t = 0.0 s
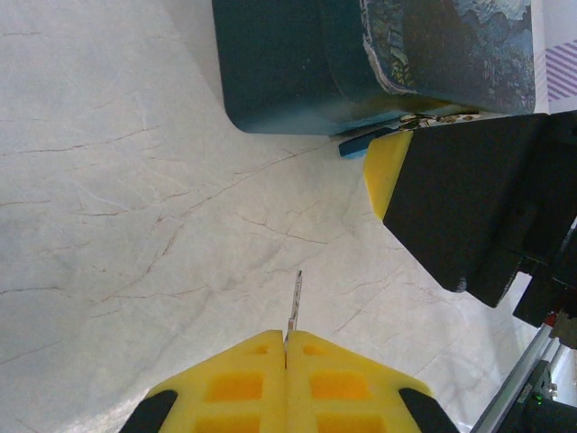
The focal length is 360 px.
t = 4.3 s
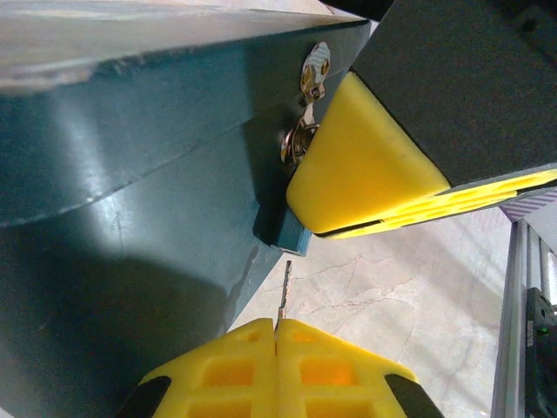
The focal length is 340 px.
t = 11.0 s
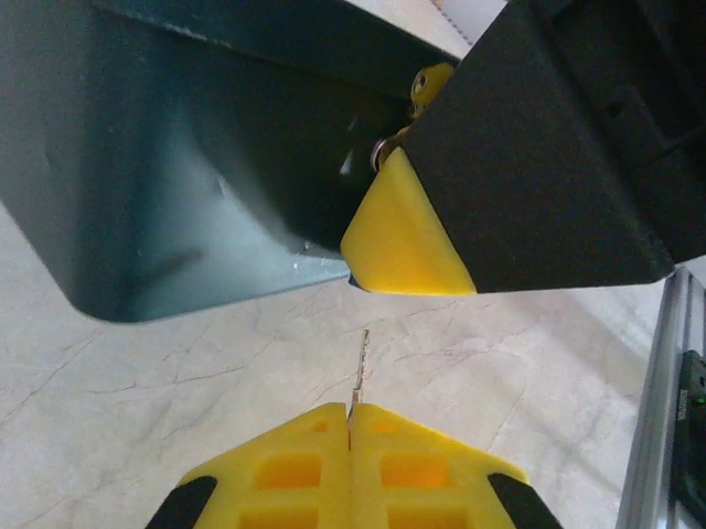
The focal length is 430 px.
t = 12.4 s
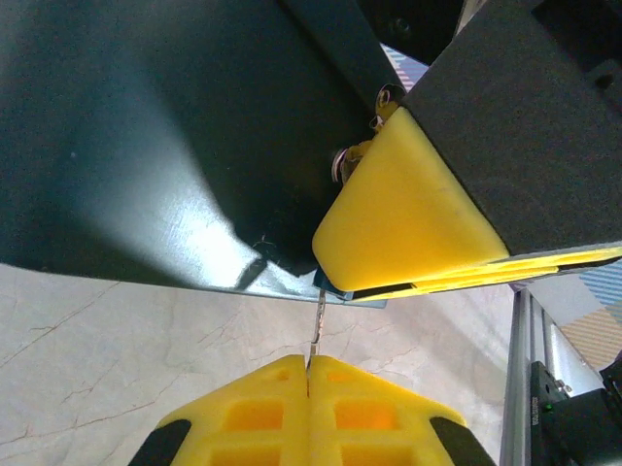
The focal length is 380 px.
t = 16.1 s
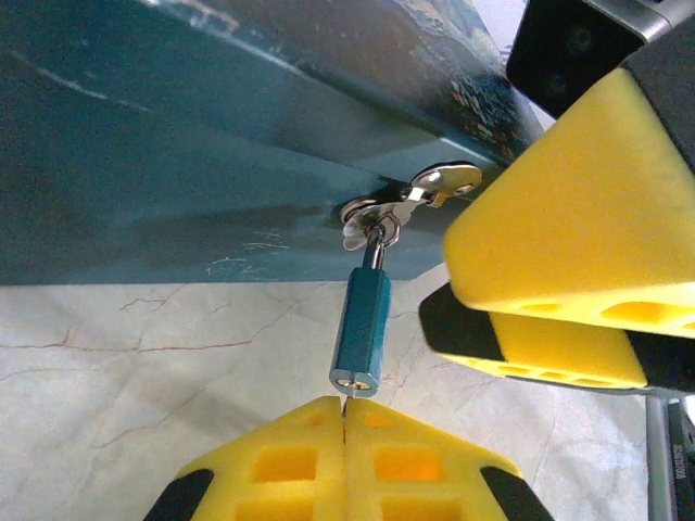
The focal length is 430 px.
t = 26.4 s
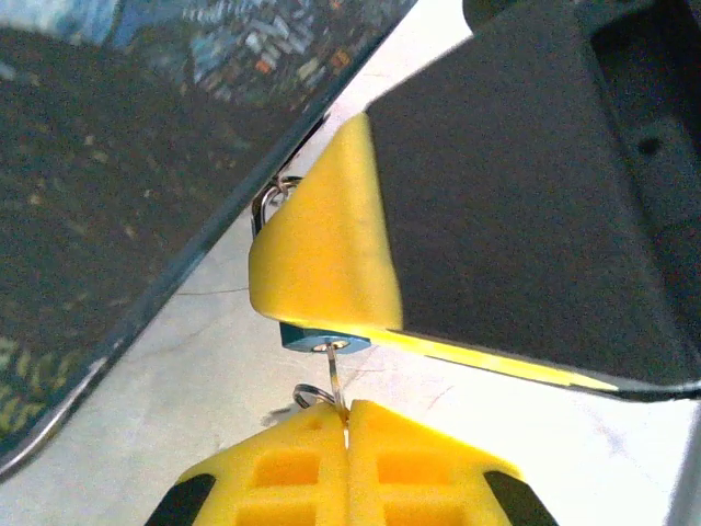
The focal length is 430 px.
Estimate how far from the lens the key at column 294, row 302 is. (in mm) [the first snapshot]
171 millimetres
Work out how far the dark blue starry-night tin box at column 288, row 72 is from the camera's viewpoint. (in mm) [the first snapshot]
118 millimetres
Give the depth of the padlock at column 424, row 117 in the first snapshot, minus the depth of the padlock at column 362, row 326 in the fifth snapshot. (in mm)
54 millimetres
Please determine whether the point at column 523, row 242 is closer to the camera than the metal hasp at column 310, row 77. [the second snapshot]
no
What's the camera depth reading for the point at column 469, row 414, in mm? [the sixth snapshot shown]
181 millimetres
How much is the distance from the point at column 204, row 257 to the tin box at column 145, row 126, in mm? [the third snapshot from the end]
27 millimetres
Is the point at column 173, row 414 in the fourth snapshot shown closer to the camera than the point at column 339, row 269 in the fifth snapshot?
yes
